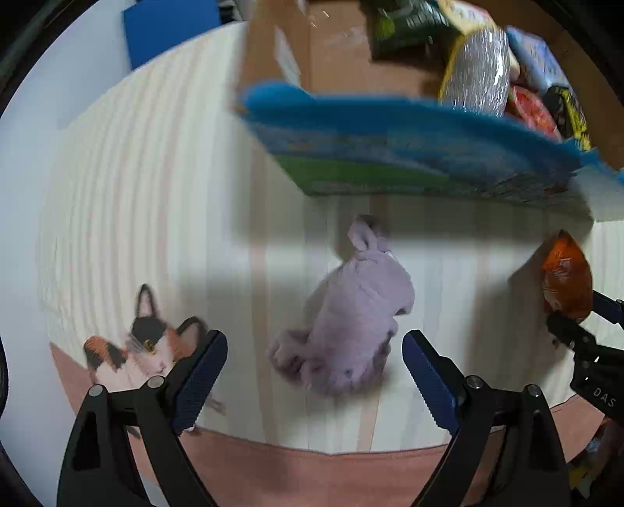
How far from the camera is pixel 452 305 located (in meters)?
0.15

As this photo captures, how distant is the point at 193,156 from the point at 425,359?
212 millimetres

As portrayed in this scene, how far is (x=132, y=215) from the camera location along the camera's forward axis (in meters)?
0.18

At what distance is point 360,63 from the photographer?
5.44 inches

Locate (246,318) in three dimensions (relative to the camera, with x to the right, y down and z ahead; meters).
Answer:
(-0.049, 0.040, 0.168)

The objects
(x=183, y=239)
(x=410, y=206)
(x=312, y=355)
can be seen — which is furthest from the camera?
(x=183, y=239)

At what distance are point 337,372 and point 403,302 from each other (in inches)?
2.16

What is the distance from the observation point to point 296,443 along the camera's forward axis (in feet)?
0.55

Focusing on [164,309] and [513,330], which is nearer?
[513,330]

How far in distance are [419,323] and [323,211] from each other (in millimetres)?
101

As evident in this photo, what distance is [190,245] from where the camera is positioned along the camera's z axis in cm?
17.2

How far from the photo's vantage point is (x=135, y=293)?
18.3 cm

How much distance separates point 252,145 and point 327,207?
0.251 feet

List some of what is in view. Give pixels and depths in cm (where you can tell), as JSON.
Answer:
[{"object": "packet", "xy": [566, 280]}, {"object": "lilac plush toy", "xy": [350, 311], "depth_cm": 12.5}]

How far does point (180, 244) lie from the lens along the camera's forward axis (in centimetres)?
17.3

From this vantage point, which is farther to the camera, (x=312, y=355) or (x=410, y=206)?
(x=410, y=206)

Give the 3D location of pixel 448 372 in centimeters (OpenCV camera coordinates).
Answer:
(4.9, 3.9, 7.0)

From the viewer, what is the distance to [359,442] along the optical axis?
160mm
